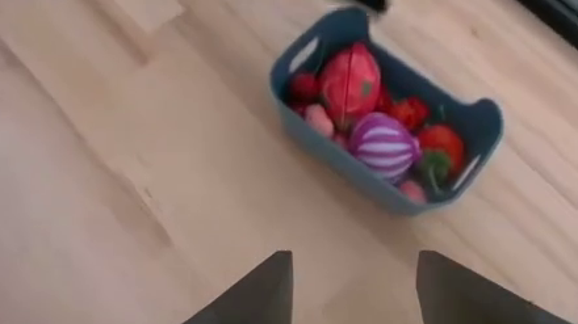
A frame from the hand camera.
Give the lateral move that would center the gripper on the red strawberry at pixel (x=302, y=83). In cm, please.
left: 2.5 centimeters
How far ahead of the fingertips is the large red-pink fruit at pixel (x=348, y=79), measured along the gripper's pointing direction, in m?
0.227 meters
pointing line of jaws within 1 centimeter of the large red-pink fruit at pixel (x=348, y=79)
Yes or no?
no
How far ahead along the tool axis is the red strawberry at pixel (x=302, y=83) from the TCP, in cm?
23.3 centimeters
